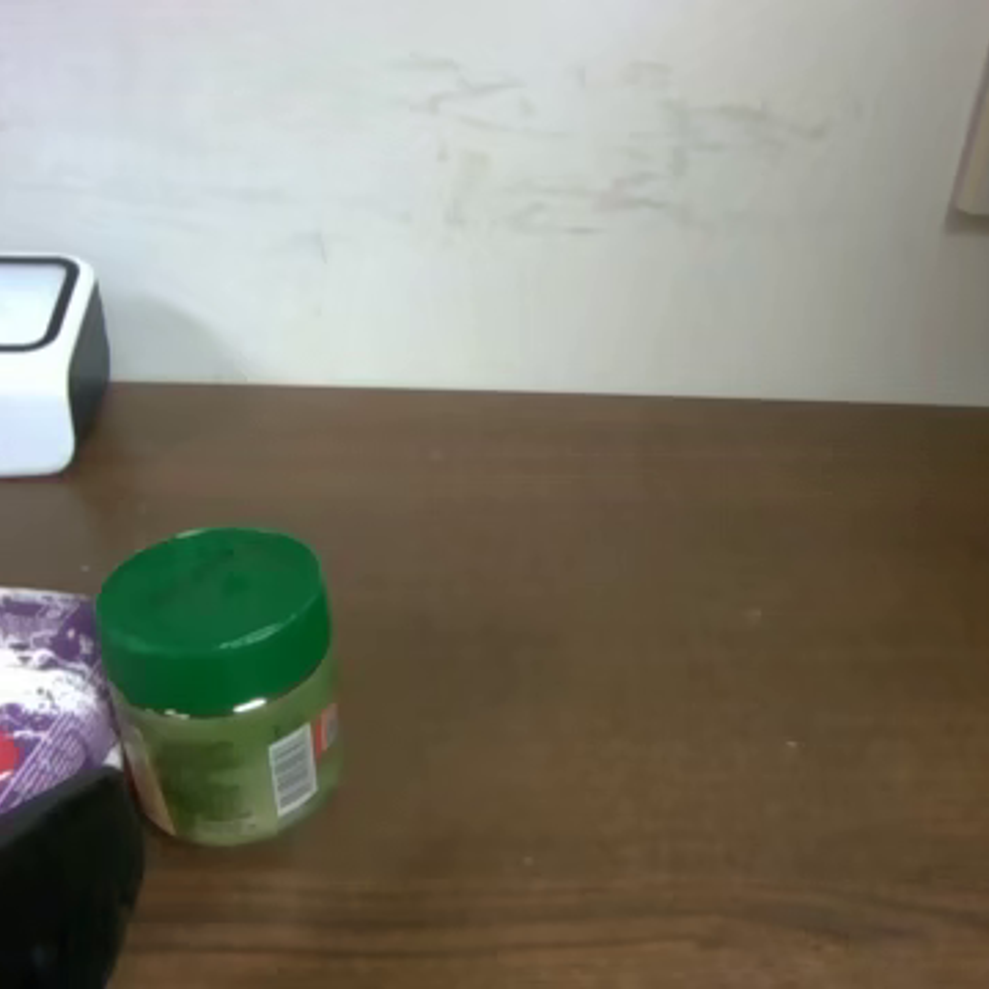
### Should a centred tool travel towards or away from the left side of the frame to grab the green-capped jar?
Towards.

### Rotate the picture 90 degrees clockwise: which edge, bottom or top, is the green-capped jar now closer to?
Top.

